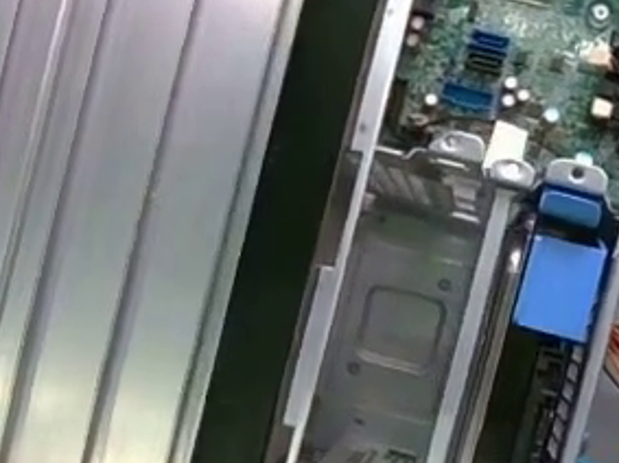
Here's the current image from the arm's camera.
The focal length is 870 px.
- What is the distance between the camera and the disk seen at (523, 426), in cm? Number only.
= 24.1
- What is the distance between the camera and the point at (101, 252), in cm? Number only.
= 43.2
- What is the distance between the camera and the point at (554, 453), in cm? Number only.
= 24.1
- What is the distance between the camera and the point at (250, 457), in cm? Number only.
= 23.3
- What is the distance between the camera and the point at (294, 134), in cm? Number only.
= 23.8
- What is the distance between the camera and the point at (383, 221), in cm? Number only.
= 40.5
